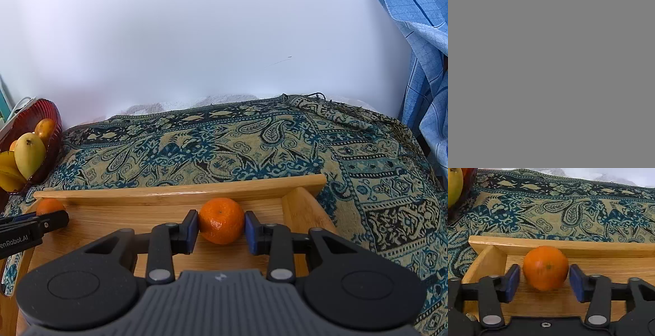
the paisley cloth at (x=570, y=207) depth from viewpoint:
0.280 meters
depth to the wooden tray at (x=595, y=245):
0.198 meters
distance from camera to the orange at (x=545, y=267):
0.153 meters
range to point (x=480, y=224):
0.233 meters
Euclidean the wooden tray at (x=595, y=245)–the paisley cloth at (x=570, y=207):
0.105 meters
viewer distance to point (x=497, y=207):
0.262 meters
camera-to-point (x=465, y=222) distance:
0.233 meters
